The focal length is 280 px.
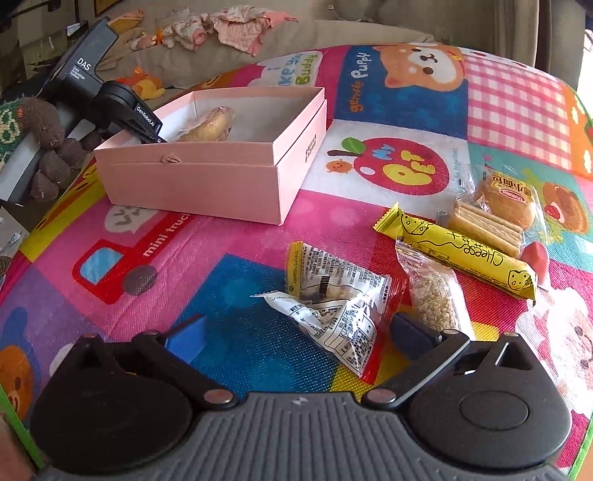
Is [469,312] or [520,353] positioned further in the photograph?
[469,312]

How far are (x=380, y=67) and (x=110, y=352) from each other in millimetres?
462

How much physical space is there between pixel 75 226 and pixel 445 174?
41.8cm

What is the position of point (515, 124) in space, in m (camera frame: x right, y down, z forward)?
(0.321, -0.189, 0.289)

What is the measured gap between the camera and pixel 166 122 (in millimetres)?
298

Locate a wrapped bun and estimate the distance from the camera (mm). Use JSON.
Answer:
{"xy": [510, 204], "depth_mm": 192}

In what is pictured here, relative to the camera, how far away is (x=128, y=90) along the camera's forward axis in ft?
0.62

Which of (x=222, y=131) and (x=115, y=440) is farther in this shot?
(x=222, y=131)

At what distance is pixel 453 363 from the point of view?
0.07 meters

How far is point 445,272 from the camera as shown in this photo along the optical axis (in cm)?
15.3

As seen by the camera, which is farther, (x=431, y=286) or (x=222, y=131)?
(x=222, y=131)

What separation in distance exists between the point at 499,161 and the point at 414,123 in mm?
134

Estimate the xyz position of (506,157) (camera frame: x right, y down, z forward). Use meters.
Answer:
(0.289, -0.132, 0.295)

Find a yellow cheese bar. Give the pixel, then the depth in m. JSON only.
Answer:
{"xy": [463, 248], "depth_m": 0.170}

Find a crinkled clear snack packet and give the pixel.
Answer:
(334, 326)

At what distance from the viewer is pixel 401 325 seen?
0.11 metres

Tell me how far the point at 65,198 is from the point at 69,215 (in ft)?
0.23

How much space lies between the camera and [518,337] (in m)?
0.07

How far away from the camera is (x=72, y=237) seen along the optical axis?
21.0cm

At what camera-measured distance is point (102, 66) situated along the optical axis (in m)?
1.20
